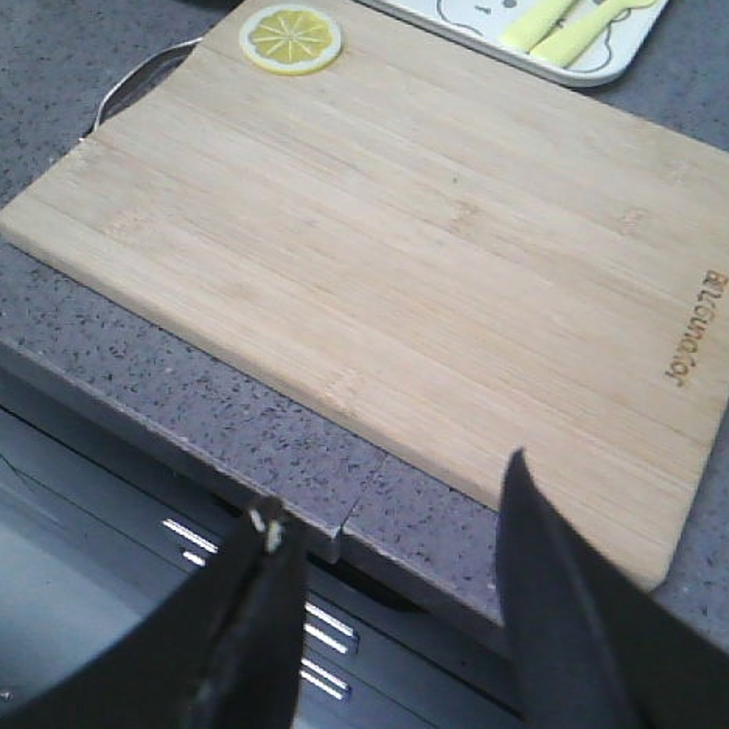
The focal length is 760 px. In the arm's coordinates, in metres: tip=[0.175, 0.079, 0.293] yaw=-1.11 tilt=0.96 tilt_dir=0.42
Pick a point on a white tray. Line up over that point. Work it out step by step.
White tray: pixel (468, 13)
Going straight down, the gripper lands at: (375, 724)
Error right in the picture ~ 0.059 m
Error up in the picture ~ 0.402 m
Picture right, in the arm's axes = (cos(yaw), sin(yaw)) = (cos(-1.11), sin(-1.11)) = (0.445, -0.896)
Picture up, in the arm's axes = (-sin(yaw), cos(yaw)) = (0.896, 0.445)
Move = error right * picture right + error up * picture up = 0.059 * (0.445, -0.896) + 0.402 * (0.896, 0.445) = (0.386, 0.126) m
Goal = tip + move = (0.175, 0.079) + (0.386, 0.126) = (0.561, 0.205) m
Length of the move = sqrt(0.386**2 + 0.126**2) = 0.406 m
Already lined up (within 0.02 m)? 0.406 >= 0.02, so no
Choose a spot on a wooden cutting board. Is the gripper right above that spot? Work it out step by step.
Wooden cutting board: pixel (468, 258)
Going straight down, the gripper lands at: (375, 724)
Error right in the picture ~ 0.045 m
Error up in the picture ~ 0.198 m
Picture right, in the arm's axes = (cos(yaw), sin(yaw)) = (cos(-1.11), sin(-1.11)) = (0.445, -0.896)
Picture up, in the arm's axes = (-sin(yaw), cos(yaw)) = (0.896, 0.445)
Move = error right * picture right + error up * picture up = 0.045 * (0.445, -0.896) + 0.198 * (0.896, 0.445) = (0.197, 0.048) m
Goal = tip + move = (0.175, 0.079) + (0.197, 0.048) = (0.372, 0.127) m
Length of the move = sqrt(0.197**2 + 0.048**2) = 0.203 m
Lined up (within 0.02 m)? 0.203 >= 0.02, so no
